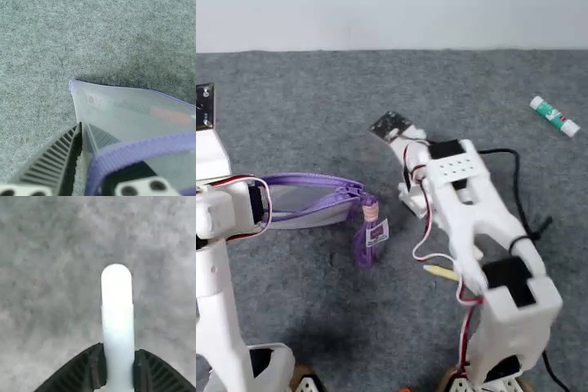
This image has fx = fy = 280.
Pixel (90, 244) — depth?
roughly 0.139 m
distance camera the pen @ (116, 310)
roughly 0.114 m
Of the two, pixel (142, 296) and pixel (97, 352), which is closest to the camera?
pixel (97, 352)
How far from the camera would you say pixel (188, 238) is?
roughly 0.135 m
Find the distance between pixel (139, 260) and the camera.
roughly 0.140 m
